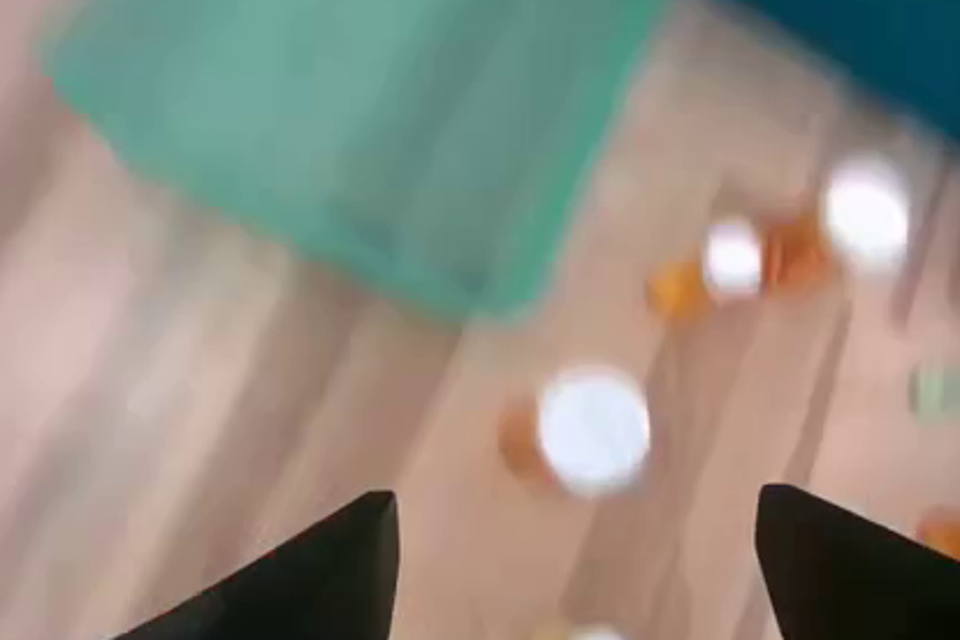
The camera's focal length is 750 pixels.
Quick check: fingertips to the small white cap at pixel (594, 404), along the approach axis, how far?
Something like 6.5 inches.
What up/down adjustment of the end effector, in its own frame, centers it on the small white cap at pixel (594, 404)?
You'd move 1.8 inches down.
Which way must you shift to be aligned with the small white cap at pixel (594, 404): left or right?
Right, that's it.
